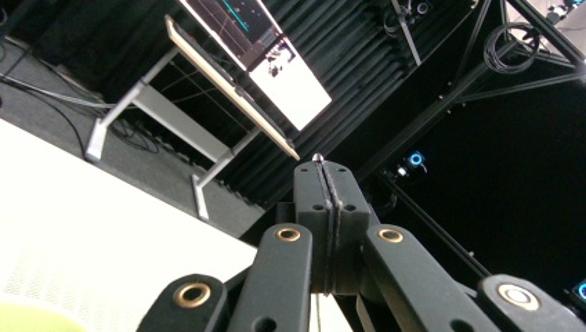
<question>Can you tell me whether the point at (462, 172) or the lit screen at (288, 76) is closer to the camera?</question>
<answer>point at (462, 172)</answer>
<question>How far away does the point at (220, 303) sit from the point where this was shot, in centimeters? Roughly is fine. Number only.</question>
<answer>5</answer>
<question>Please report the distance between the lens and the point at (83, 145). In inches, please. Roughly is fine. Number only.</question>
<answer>61</answer>
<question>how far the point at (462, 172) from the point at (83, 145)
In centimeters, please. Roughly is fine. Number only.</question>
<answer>197</answer>
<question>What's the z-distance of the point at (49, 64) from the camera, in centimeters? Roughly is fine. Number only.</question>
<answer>180</answer>
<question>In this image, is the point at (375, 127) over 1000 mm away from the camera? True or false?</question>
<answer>True</answer>
